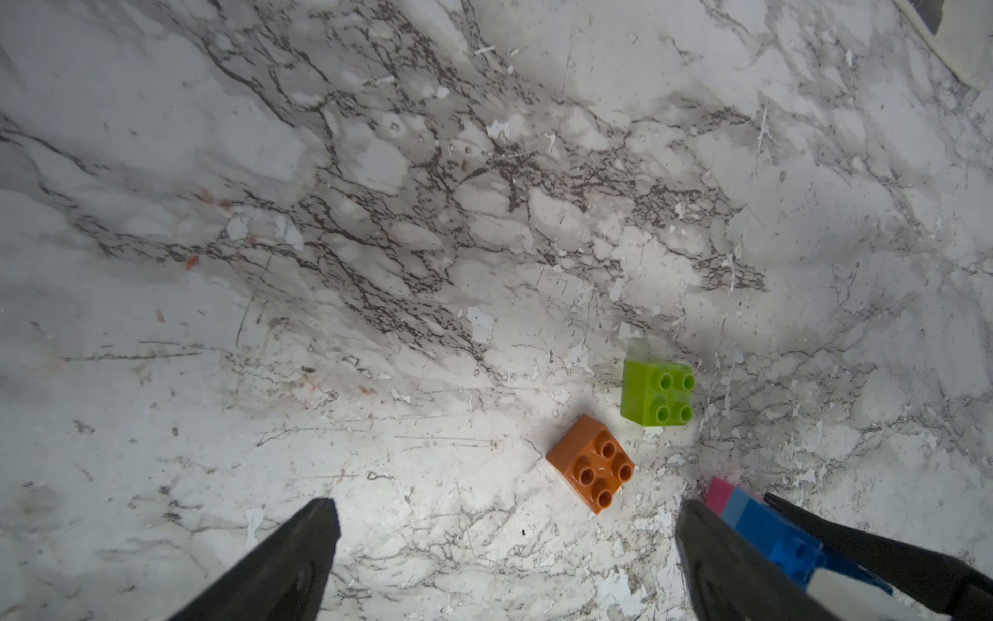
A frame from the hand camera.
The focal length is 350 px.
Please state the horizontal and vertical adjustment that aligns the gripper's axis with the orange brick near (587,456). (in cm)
Right: 4.4 cm, down: 5.0 cm
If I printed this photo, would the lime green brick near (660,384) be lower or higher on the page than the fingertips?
Higher
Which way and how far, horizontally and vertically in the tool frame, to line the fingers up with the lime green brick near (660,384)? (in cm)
Right: 8.4 cm, down: 2.5 cm
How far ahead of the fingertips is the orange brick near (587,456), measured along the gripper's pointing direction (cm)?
About 6.5 cm
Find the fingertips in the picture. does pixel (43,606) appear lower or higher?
Lower
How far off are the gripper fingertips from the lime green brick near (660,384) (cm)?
About 12.3 cm
